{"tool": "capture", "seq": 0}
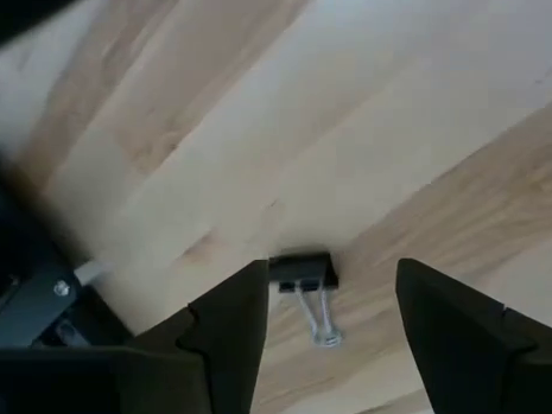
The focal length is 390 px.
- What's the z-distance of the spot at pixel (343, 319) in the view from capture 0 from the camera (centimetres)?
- 20.0 cm
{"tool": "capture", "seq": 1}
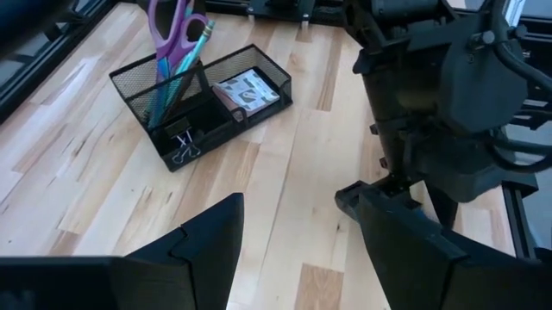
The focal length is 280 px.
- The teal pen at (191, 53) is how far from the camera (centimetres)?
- 33.6 cm
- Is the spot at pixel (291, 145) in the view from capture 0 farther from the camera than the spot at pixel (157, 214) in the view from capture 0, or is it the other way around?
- The spot at pixel (157, 214) in the view from capture 0
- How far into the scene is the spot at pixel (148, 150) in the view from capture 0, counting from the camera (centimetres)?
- 21.2 cm
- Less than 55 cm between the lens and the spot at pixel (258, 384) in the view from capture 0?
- Yes
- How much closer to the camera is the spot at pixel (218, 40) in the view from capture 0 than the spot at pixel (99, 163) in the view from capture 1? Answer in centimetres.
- 21.0 cm
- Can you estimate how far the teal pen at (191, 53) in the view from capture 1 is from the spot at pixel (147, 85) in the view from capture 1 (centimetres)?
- 7.9 cm
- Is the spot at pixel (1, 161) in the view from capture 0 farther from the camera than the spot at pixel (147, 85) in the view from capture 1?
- No
